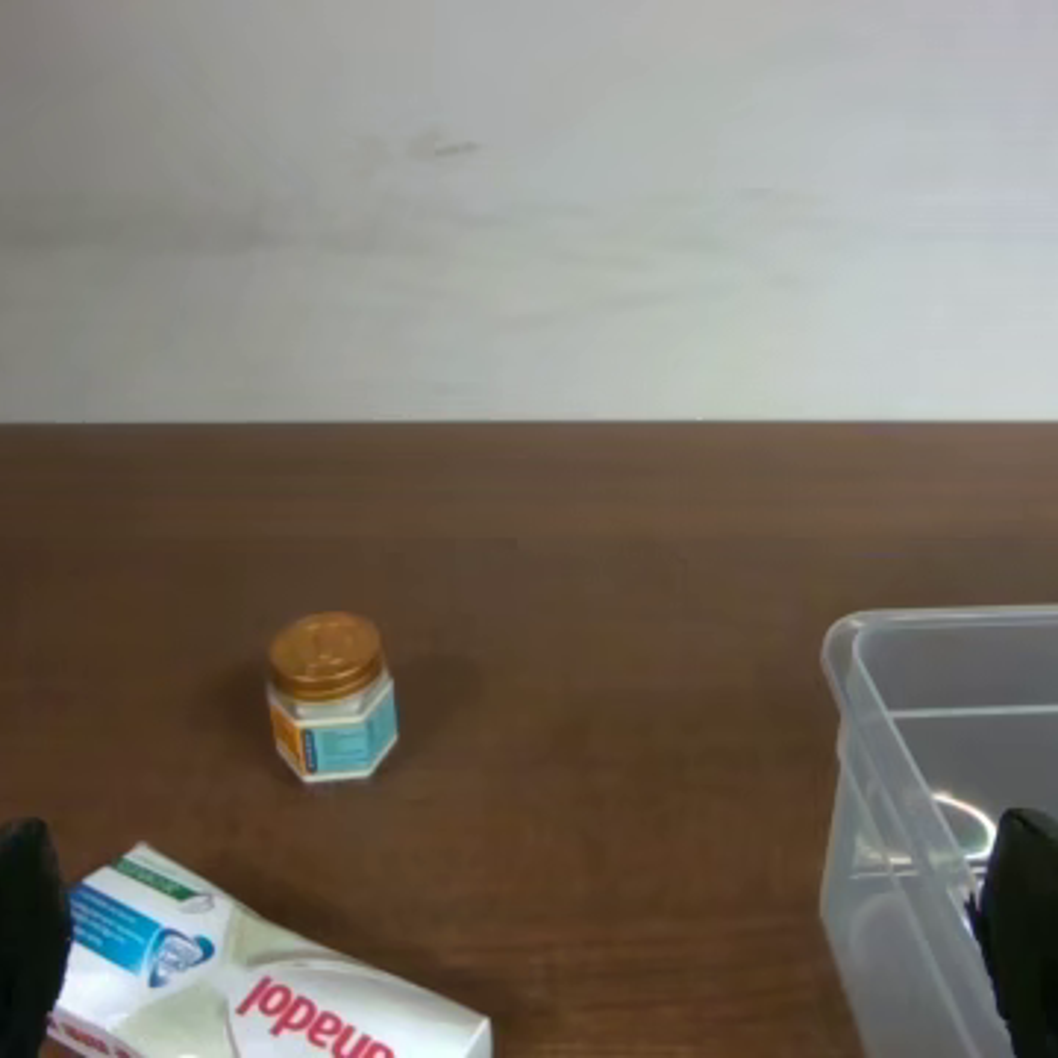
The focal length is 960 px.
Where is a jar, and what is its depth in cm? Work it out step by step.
Position in the image: (330, 680)
Endpoints: (332, 612), (332, 780)
Apparent span = 780 - 612 = 168 px
Physical span: about 5.9 cm
Depth = focal length * physical span / apparent span = 960 * 5.9 / 168 = 33.7 cm
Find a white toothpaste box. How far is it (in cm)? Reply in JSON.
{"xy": [198, 983], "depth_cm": 23.9}
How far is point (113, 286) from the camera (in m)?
0.588
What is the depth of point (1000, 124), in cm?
54.6
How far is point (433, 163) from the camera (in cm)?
55.5
